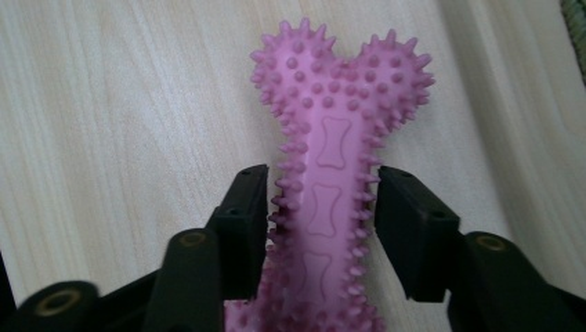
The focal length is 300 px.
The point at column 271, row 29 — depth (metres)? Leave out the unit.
0.122
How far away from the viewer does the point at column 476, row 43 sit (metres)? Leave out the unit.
0.118
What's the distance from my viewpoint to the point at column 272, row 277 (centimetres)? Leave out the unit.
8.2
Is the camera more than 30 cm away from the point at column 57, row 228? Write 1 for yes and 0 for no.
0
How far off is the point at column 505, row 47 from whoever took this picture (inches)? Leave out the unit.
4.6
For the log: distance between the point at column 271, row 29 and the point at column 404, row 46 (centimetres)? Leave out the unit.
6.0
